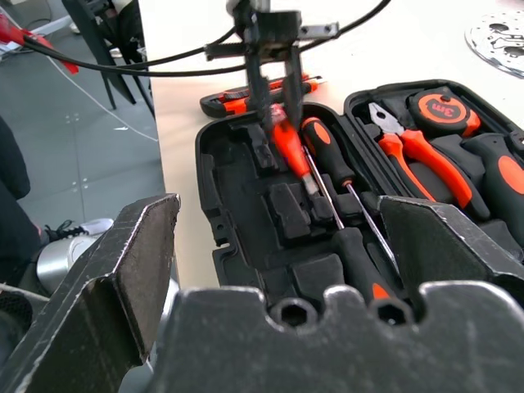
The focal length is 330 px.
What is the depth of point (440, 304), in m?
0.050
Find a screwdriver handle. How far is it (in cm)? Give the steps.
Position in the image: (321, 142)
Opposite edges: (316, 157), (337, 145)
Span in pixels = √((337 − 316)² + (157 − 145)²) = 24 px
Physical span ≈ 2.2 cm
Depth = focal length × physical span / span in pixels = 330 × 2.2 / 24 = 30.3 cm
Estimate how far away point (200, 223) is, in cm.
27.3
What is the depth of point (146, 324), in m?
0.069
